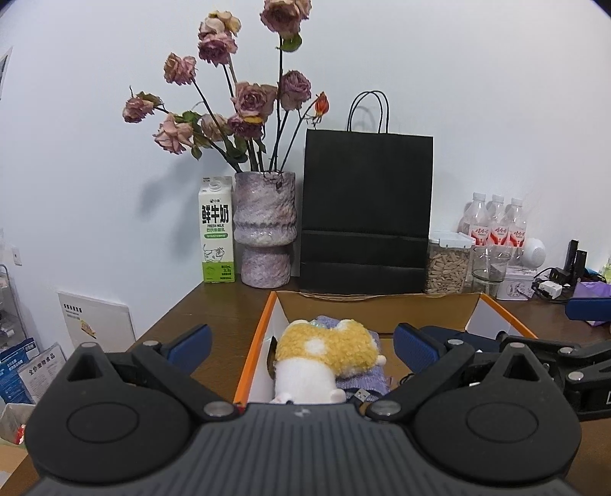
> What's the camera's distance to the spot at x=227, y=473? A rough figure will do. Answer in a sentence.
The spot at x=227, y=473 lies at roughly 39 millimetres from the camera.
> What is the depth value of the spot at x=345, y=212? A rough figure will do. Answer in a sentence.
The range from the camera to the spot at x=345, y=212 is 548 millimetres.
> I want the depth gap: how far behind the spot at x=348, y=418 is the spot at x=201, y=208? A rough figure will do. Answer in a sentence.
The spot at x=201, y=208 is more remote from the camera than the spot at x=348, y=418 by 526 millimetres.
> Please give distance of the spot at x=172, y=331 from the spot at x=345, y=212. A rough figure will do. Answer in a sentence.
The distance from the spot at x=172, y=331 to the spot at x=345, y=212 is 383 millimetres.
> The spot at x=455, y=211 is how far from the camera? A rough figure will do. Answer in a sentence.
The camera is separated from the spot at x=455, y=211 by 625 millimetres.
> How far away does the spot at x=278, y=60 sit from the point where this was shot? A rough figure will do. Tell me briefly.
The spot at x=278, y=60 sits 570 millimetres from the camera.
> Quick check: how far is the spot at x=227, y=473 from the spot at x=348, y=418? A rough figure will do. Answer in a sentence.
The vector from the spot at x=227, y=473 to the spot at x=348, y=418 has a length of 30 millimetres.
